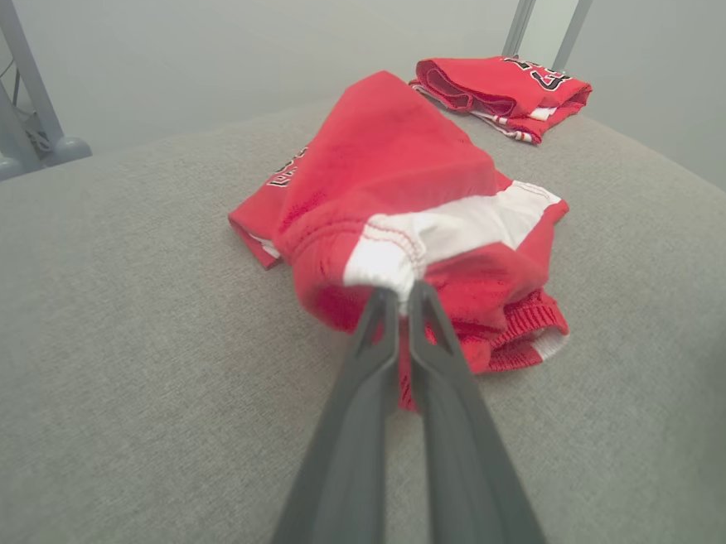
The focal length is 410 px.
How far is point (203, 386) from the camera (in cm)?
19.0
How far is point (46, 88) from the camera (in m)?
0.475
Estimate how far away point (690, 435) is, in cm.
23.9
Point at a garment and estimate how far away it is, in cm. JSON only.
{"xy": [505, 89], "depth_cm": 46.6}
